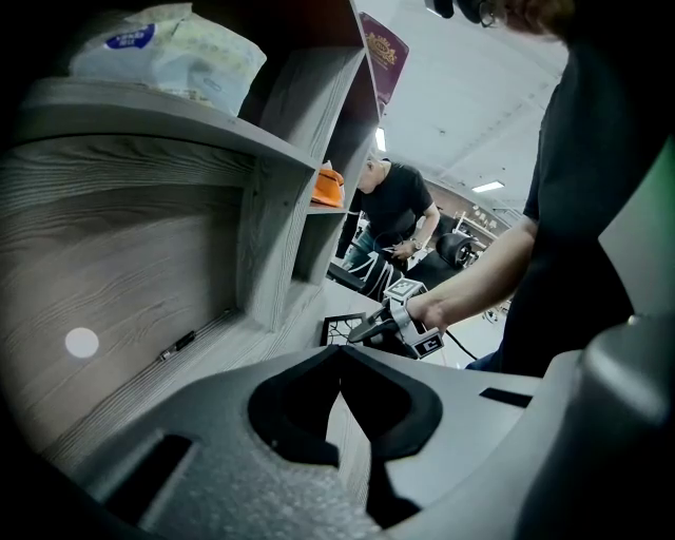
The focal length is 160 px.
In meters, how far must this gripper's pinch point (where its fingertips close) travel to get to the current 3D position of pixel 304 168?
0.22

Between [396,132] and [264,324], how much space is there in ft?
14.54

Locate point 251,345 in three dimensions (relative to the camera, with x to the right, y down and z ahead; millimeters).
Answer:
(-178, 164, 295)

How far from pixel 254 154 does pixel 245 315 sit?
1.116ft

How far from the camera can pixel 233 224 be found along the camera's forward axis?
0.26 meters

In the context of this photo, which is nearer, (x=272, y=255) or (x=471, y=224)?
(x=272, y=255)

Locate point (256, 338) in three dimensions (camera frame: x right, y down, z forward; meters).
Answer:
(-0.175, 0.155, 0.315)

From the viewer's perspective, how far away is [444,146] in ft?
8.34

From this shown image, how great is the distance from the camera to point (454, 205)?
4069 mm

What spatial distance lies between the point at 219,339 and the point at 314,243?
38.3 centimetres

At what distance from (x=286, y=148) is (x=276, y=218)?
0.13 meters

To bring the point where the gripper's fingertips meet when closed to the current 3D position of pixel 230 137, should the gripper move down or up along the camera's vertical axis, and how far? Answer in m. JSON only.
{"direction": "up", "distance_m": 0.160}

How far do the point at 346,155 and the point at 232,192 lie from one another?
1.081 feet

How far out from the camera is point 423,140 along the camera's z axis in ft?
9.00

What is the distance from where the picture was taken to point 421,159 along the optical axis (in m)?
3.63

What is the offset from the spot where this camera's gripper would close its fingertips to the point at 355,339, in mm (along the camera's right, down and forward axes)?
(35, 99, 213)

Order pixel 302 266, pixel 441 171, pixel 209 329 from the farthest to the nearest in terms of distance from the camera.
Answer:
1. pixel 441 171
2. pixel 302 266
3. pixel 209 329

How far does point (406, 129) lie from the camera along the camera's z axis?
259.9 centimetres

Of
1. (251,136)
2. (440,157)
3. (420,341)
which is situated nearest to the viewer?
(251,136)

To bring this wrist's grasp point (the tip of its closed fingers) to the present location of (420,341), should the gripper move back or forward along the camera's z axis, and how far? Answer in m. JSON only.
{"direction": "forward", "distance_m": 0.124}

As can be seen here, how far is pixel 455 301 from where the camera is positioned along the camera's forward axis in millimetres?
247

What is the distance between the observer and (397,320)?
0.28 meters

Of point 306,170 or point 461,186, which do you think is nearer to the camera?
point 306,170

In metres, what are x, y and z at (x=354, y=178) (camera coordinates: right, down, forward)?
(0.053, -0.254, 0.415)

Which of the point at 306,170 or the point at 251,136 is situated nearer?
the point at 251,136

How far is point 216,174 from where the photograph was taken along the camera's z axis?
0.18 meters
